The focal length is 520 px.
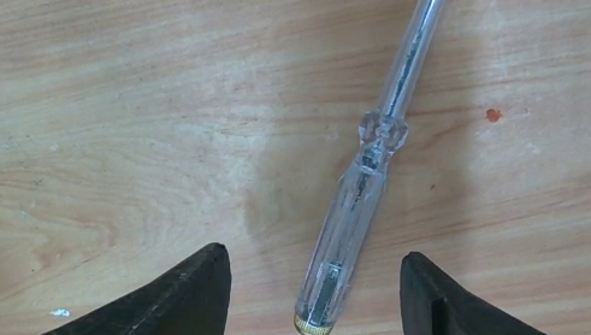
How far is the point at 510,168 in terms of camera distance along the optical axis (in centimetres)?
14.5

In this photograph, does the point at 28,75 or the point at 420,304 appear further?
the point at 28,75

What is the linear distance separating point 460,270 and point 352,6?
86 mm

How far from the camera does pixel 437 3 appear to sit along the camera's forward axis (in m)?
0.131

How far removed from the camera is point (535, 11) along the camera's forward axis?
0.428ft

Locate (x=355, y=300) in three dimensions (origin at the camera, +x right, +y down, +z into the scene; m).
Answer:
(0.020, 0.044, 0.168)

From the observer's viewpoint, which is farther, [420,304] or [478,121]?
[478,121]

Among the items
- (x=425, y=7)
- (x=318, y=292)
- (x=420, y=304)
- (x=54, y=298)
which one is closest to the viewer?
(x=420, y=304)

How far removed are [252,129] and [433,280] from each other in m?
0.072

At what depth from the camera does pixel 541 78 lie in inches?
5.33

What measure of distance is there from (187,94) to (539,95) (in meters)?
0.099

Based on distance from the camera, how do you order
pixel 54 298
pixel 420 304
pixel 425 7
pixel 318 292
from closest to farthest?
pixel 420 304
pixel 425 7
pixel 318 292
pixel 54 298

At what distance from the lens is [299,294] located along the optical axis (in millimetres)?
171

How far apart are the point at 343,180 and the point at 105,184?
0.252 ft

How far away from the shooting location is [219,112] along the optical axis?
155 millimetres

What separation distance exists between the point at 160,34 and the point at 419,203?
0.292ft

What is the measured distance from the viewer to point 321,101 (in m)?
0.148

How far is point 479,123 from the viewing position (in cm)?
14.2

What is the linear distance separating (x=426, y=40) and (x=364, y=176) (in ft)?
0.135

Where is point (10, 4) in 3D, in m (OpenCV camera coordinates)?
(-0.081, -0.046, 0.155)

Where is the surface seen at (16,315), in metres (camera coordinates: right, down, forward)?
(-0.103, 0.055, 0.195)

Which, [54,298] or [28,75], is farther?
[54,298]

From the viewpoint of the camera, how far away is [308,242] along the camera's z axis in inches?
6.49
